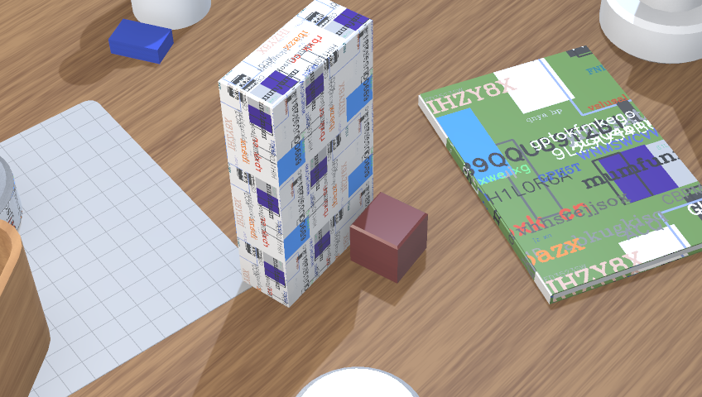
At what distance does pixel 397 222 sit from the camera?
79.5cm

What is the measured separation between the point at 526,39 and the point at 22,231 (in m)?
0.389

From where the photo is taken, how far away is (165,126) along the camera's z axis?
0.906 metres

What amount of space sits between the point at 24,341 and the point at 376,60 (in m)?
0.345

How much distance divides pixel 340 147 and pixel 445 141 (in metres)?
0.147

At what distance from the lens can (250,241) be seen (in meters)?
0.773

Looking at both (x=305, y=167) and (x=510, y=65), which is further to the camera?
(x=510, y=65)

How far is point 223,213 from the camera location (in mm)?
849

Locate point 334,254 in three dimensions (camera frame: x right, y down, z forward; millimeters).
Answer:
(-11, 35, 814)

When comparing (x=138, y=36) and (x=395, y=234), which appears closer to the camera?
(x=395, y=234)

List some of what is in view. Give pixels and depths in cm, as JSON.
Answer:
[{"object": "box", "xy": [300, 146], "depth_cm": 71.5}, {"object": "block", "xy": [141, 40], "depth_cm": 94.8}]

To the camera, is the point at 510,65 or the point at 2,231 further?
the point at 510,65

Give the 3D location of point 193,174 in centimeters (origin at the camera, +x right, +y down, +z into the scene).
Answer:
(-10.6, -1.6, 87.4)

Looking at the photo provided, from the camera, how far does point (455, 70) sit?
941 mm

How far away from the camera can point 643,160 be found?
0.863m

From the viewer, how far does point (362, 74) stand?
738 millimetres

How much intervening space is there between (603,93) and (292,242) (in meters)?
0.275

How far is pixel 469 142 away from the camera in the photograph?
2.877 feet
